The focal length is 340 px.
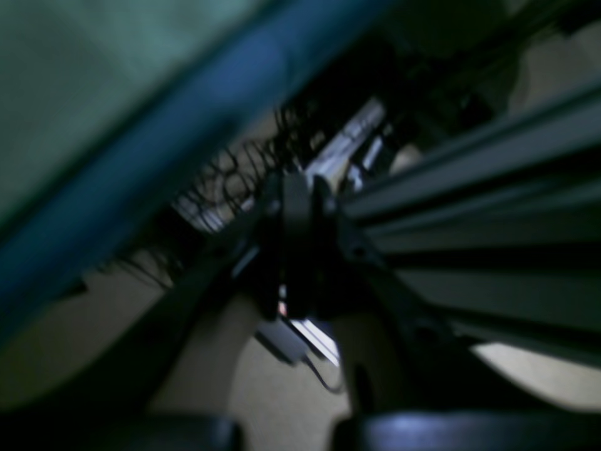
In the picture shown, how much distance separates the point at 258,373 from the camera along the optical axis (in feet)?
2.923

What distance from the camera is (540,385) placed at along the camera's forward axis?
1128 mm

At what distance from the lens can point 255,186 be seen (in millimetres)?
908

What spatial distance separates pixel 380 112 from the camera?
3.197 feet

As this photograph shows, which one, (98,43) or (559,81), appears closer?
(98,43)

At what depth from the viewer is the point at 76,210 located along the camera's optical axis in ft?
0.523

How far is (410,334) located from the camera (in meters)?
0.062

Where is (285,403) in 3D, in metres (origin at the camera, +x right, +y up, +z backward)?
(-0.041, -0.477, -0.904)

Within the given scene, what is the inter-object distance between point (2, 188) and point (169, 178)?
0.071 meters

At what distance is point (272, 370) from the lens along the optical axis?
0.901 meters

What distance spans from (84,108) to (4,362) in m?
0.895

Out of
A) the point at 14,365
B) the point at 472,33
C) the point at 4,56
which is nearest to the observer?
the point at 4,56

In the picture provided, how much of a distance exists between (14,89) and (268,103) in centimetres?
12.1

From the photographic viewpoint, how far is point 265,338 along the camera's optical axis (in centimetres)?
87.2

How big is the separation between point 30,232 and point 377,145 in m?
0.907

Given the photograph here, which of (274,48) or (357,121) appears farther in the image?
(357,121)

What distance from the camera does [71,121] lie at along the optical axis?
158 millimetres

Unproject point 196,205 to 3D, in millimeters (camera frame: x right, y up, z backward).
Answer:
(-255, 48, -836)

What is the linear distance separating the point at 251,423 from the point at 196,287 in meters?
0.951

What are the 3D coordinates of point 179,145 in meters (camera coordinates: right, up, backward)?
(-0.062, 0.041, -0.174)

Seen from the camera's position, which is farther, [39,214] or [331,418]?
[331,418]

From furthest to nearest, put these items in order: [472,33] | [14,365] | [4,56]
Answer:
[472,33]
[14,365]
[4,56]

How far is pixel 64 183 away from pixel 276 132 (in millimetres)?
815
